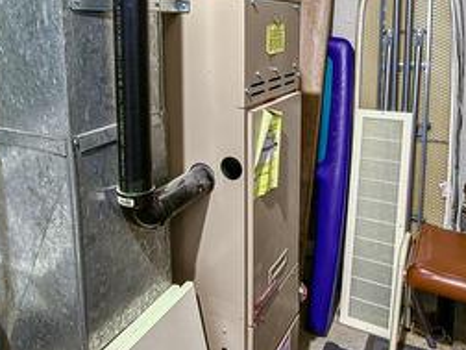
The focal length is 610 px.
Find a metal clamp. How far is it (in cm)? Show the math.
Location: (106, 2)
Edges: (67, 0), (189, 8)
Span in pixels = √((189 - 67)² + (8 - 0)²) = 122 px
True span ≈ 26.6 cm
Distance = focal length · true span / span in pixels = 610 · 26.6 / 122 = 133.0 cm
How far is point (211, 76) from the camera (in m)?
1.625
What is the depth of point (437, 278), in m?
2.178
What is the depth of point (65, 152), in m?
1.337
